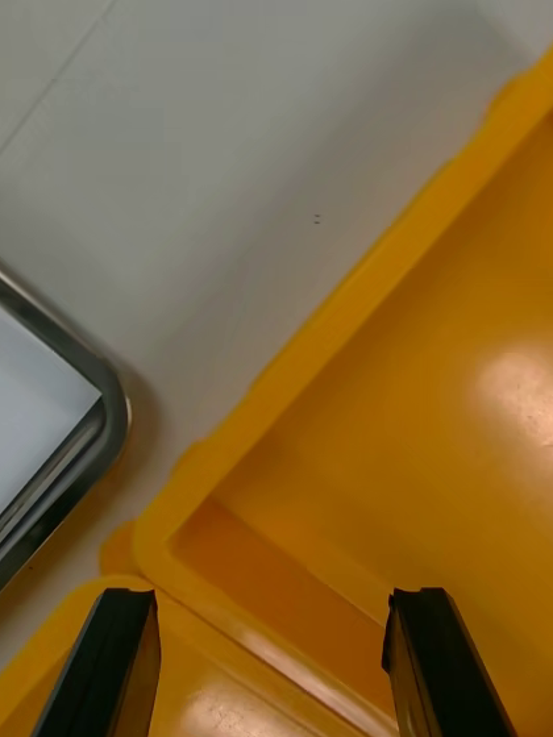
**What depth does the camera see the surface at [73, 309] at? Roughly is fine.**
approximately 267 millimeters

**Estimate the distance from the camera to the surface at [494, 412]. Roughly is fine.**
approximately 288 millimeters

**What distance is the surface at [516, 225] from the camera at? Roughly is fine.**
approximately 268 millimeters

**Estimate the true distance between the surface at [462, 225] and the surface at [41, 7]. Roughly is fine.**
approximately 231 millimeters

**In this photo, does the surface at [420, 370] lie less than 150 millimeters from the point the shot was taken from? Answer yes or no.**
no

